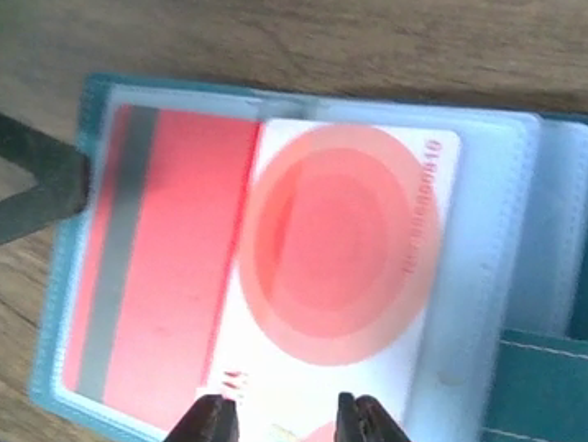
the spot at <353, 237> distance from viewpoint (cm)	13.8
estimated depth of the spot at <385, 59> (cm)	15.9
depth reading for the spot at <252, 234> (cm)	16.0
